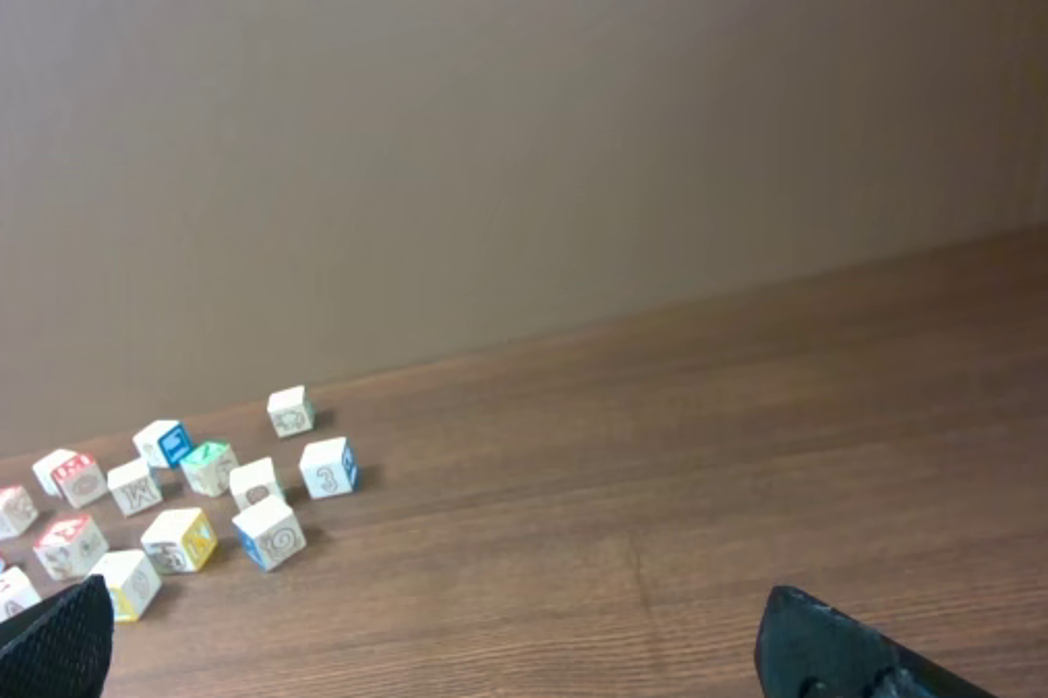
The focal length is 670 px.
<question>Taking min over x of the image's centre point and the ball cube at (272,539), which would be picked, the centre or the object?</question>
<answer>the object</answer>
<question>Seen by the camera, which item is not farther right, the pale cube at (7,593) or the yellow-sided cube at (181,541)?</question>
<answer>the pale cube</answer>
